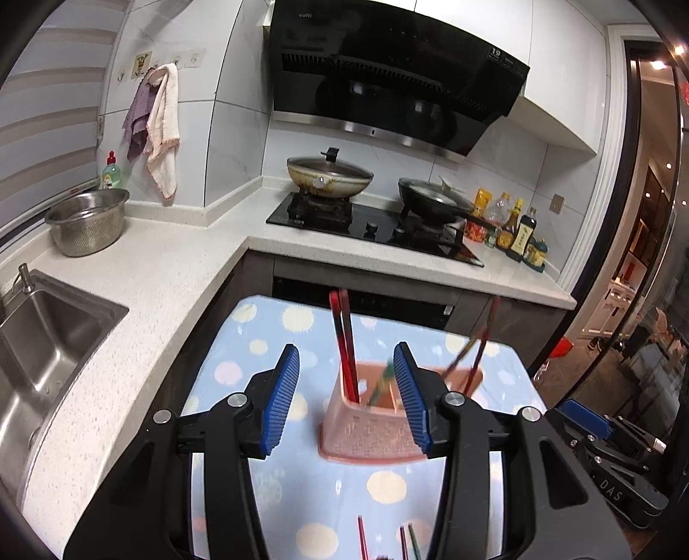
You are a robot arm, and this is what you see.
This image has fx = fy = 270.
Which of the point at (x=295, y=357) or the point at (x=380, y=138) is the shorter distance from the camera? Answer in a sentence.
Of the point at (x=295, y=357) and the point at (x=380, y=138), the shallower in depth is the point at (x=295, y=357).
Looking at this photo, what's the depth of the point at (x=343, y=421) in centimetres? Answer in a sentence.
The point at (x=343, y=421) sits 23.9cm from the camera.
Which has the larger distance to the camera, the point at (x=339, y=340) or the point at (x=196, y=93)? Answer in a sentence.
Of the point at (x=339, y=340) and the point at (x=196, y=93), the one with the larger depth is the point at (x=196, y=93).
